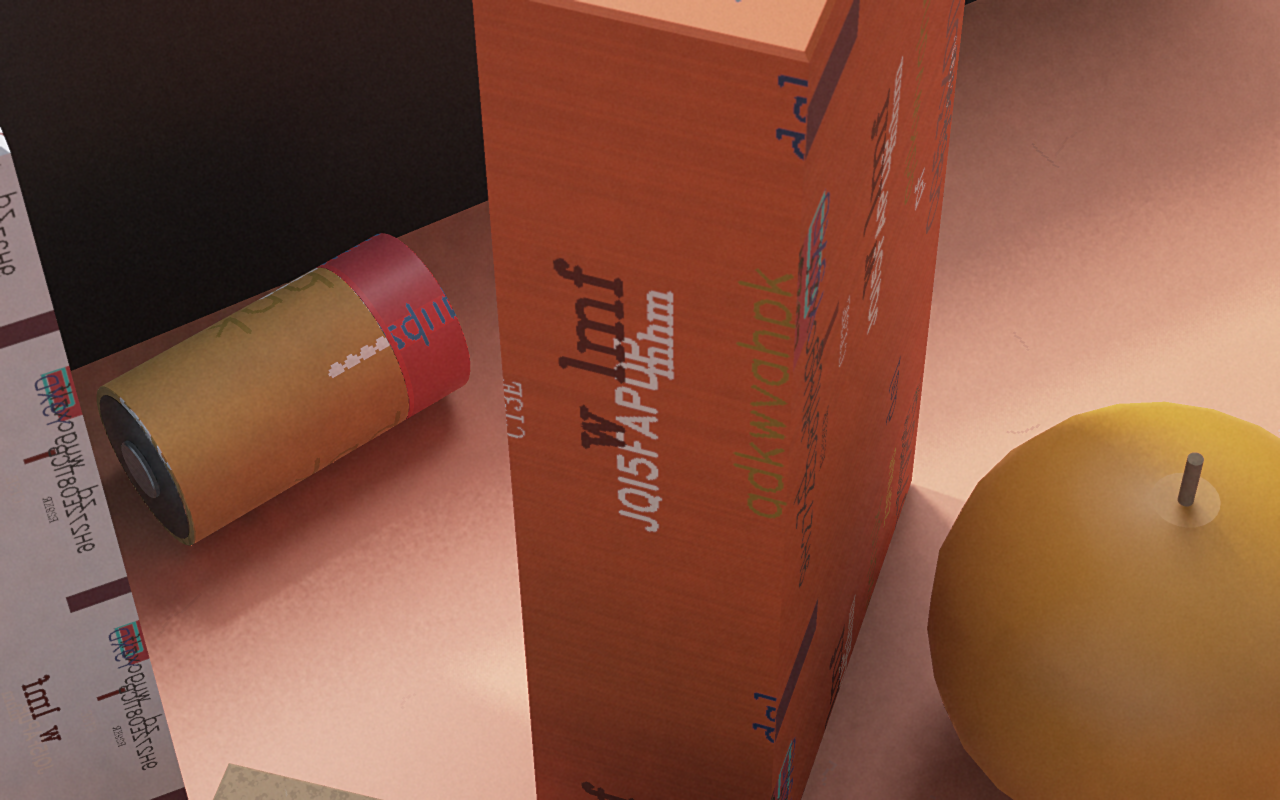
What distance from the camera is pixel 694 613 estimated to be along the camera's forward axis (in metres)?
0.381

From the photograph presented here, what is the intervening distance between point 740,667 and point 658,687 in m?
0.017

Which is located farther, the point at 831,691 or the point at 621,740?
the point at 831,691

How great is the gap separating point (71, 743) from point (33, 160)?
12.0cm

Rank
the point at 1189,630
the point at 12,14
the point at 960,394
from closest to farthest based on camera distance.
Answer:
the point at 1189,630 → the point at 12,14 → the point at 960,394

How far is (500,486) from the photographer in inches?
19.46

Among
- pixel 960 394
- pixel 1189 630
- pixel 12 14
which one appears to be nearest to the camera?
pixel 1189 630

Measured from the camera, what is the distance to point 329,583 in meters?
0.481

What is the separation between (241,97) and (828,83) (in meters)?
0.204

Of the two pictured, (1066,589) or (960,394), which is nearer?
(1066,589)

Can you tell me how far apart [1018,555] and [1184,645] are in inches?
1.16

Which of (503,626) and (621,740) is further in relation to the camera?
(503,626)

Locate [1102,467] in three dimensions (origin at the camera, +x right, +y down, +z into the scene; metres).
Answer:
(0.072, 0.011, 0.412)

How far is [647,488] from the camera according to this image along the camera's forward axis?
1.186 ft

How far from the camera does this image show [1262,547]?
402mm

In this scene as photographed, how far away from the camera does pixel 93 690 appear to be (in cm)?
39.4

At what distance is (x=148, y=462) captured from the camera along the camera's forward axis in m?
0.472

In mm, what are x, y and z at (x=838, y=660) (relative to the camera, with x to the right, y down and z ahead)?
(34, 45, 452)

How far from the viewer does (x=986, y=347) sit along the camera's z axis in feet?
1.689

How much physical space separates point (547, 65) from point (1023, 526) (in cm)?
14.0

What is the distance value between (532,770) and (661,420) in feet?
0.407

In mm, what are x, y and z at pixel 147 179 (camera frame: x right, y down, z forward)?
(-91, -41, 489)

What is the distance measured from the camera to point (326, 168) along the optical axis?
0.511 m
